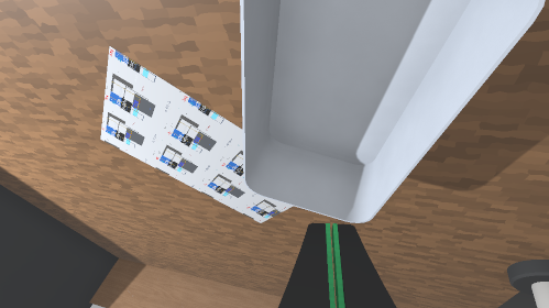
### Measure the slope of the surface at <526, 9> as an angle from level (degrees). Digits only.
90

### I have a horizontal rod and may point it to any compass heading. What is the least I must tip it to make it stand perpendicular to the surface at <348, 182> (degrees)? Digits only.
0

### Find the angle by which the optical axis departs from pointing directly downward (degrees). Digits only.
54

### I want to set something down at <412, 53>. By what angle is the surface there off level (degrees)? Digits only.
0

